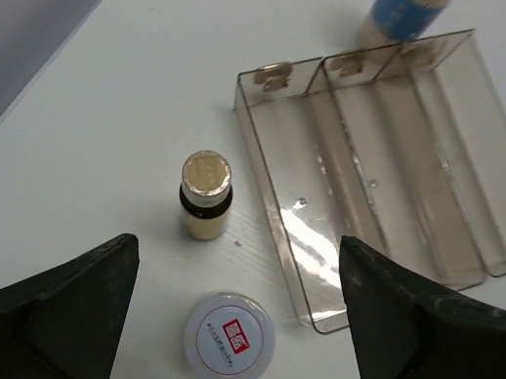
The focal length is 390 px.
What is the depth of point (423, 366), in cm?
7.6
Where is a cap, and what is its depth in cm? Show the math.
Location: (231, 331)
Opposite edges: (185, 336), (273, 345)
Size in the image = √((273 − 185)² + (345 − 336)²) = 88 px
Physical size ≈ 5.9 cm
Distance from the camera = focal length × physical size ÷ size in the image = 390 × 5.9 ÷ 88 = 26.1 cm
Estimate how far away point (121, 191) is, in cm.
35.9
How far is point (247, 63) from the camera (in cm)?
40.4
